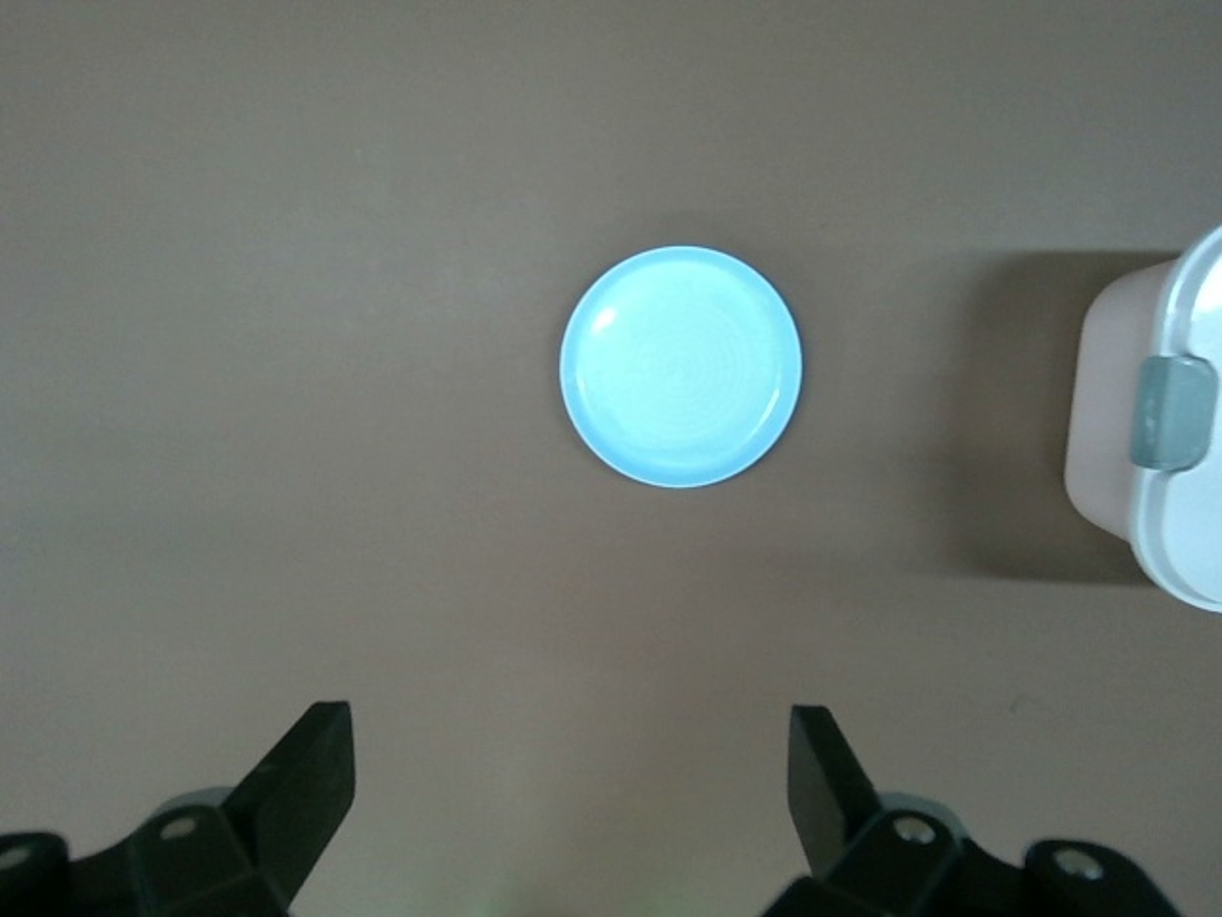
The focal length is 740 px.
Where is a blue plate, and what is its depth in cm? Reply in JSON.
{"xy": [682, 369], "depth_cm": 58.7}
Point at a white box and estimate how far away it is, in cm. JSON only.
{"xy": [1156, 447], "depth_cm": 42.6}
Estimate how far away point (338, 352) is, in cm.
61.1
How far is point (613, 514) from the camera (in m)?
0.615
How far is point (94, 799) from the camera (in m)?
0.694
